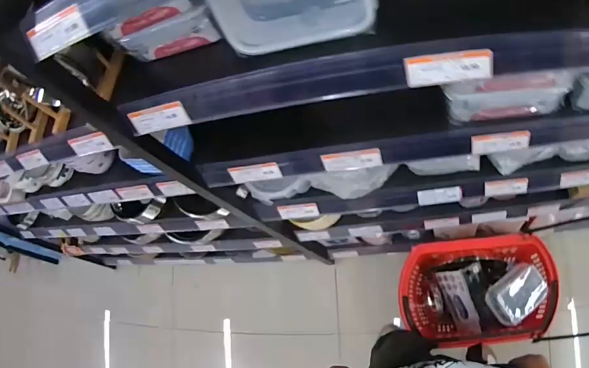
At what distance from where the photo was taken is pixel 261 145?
31.02 inches

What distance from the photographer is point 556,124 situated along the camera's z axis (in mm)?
552

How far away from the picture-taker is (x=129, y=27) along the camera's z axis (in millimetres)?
466

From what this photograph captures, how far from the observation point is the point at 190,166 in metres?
0.72

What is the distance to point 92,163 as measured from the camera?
0.85 m

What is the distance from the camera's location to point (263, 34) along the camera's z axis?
1.522 ft

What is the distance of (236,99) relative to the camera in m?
0.50
